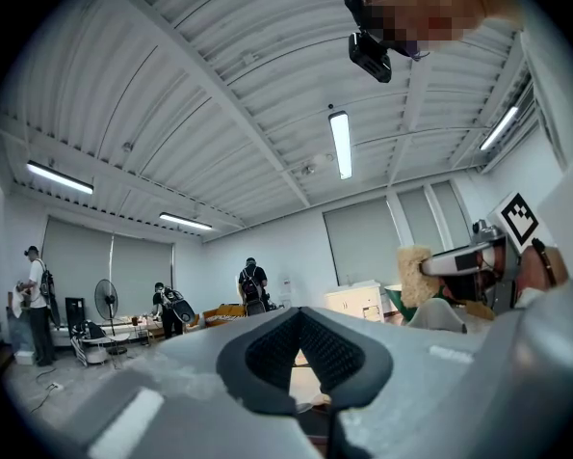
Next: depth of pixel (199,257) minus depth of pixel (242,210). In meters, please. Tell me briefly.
The gap is 0.88 meters.
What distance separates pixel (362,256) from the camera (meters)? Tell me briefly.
Looks like 2.74 meters.
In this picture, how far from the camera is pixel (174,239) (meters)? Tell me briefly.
Estimated at 3.55 meters.
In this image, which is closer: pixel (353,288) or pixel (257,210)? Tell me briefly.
Closer: pixel (353,288)
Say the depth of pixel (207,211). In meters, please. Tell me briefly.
That's 2.76 meters.
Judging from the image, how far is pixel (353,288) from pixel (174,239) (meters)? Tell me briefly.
Just about 4.55 meters.
